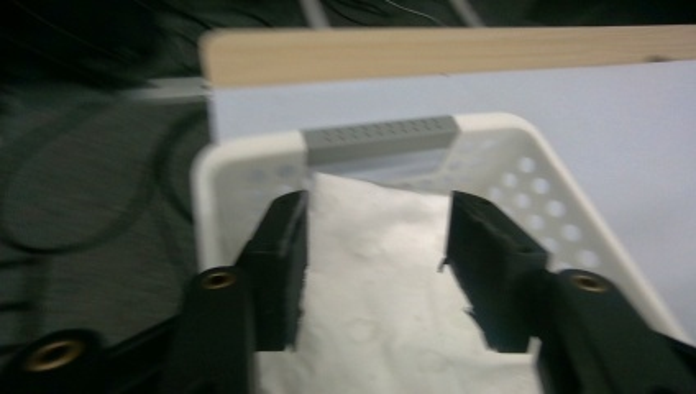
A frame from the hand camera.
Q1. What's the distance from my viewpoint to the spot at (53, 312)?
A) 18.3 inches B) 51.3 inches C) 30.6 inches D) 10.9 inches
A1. C

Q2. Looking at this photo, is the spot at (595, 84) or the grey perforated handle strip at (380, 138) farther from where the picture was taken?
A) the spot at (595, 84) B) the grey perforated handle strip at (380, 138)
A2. A

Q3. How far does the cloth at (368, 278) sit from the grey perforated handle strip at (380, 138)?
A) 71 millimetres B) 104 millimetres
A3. A

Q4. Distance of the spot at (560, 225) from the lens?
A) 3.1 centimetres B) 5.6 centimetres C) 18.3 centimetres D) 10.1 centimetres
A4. C

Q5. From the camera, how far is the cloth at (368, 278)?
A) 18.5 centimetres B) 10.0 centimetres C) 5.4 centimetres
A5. A

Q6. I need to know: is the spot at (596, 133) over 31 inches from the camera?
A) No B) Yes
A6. A

